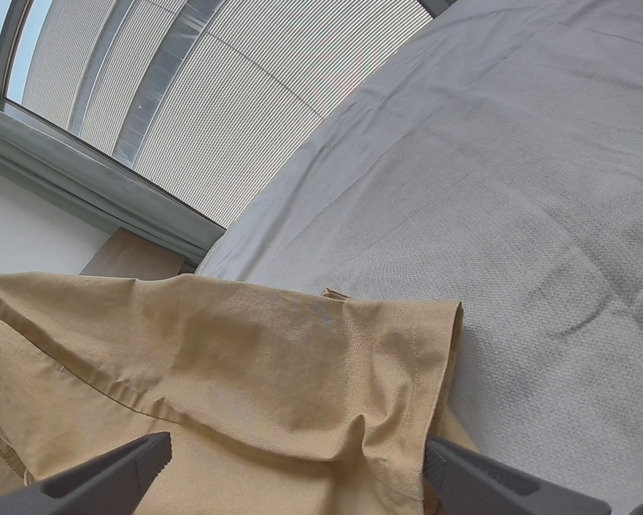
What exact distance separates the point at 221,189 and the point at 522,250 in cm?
135.3

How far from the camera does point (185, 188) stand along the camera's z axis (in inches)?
49.36

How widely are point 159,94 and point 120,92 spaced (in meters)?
0.20

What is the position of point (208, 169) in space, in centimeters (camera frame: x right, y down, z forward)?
(-55.6, -45.9, 121.5)

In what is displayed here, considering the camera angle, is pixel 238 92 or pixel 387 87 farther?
pixel 238 92

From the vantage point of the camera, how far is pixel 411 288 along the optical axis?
188mm

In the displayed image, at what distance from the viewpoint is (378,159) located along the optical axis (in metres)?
0.36

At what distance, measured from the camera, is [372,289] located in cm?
21.8

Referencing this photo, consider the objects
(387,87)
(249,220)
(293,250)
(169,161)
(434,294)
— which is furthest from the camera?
(169,161)

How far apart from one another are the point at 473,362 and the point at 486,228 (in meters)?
0.09

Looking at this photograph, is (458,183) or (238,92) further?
(238,92)

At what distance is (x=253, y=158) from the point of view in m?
1.22

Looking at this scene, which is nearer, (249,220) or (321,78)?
(249,220)

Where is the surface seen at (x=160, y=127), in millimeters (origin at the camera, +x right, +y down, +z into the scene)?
(-737, -651, 1046)

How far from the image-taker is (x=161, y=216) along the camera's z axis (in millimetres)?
1076

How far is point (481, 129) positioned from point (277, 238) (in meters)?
0.37

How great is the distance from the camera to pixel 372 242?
259 mm

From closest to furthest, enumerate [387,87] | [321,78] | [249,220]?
1. [387,87]
2. [249,220]
3. [321,78]

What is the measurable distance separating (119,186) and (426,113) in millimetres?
1225

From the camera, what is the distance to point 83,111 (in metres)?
0.90

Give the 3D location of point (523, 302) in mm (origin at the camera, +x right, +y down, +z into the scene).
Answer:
(112, 20, 122)

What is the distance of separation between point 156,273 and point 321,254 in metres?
1.09

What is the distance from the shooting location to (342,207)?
0.35m
